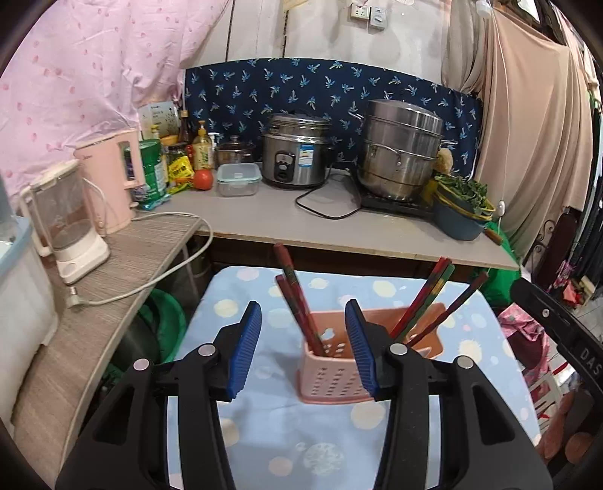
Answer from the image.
- Where in the image do you see any chopsticks, and how far from the camera (in cm)?
- (297, 301), 19.4 centimetres
- what is distance of the pink utensil holder to the camera
- roughly 22.9 centimetres
